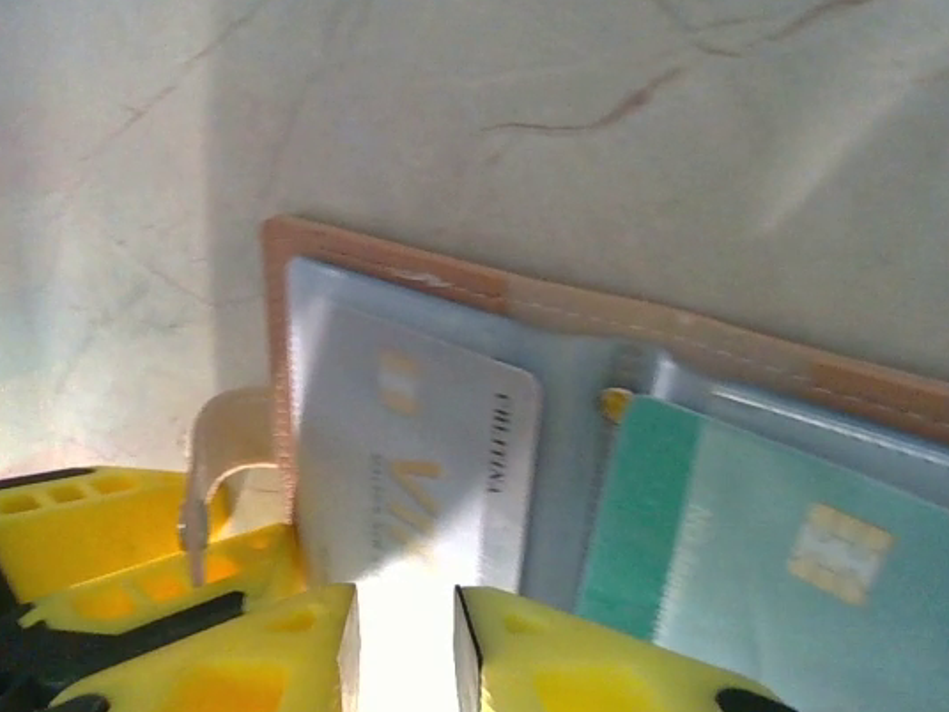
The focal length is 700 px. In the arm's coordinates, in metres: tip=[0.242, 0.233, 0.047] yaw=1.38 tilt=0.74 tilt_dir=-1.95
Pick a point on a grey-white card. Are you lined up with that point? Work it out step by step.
Grey-white card: at (406, 463)
Going straight down, the gripper lands at: (514, 538)
Gap right in the image ≈ -0.023 m
Gap up in the image ≈ 0.005 m
Image right, in the arm's axes = (cos(yaw), sin(yaw)) = (cos(1.38), sin(1.38)) = (0.190, 0.982)
Image up, in the arm's axes = (-sin(yaw), cos(yaw)) = (-0.982, 0.190)
Move = gap right × image right + gap up × image up = -0.023 × (0.190, 0.982) + 0.005 × (-0.982, 0.190) = (-0.009, -0.022) m
Target = tip + move = (0.242, 0.233) + (-0.009, -0.022) = (0.233, 0.211) m
Distance to move = √((-0.009)² + (-0.022)²) = 0.024 m
Lined up (within 0.02 m)? 0.024 ≥ 0.02, so no
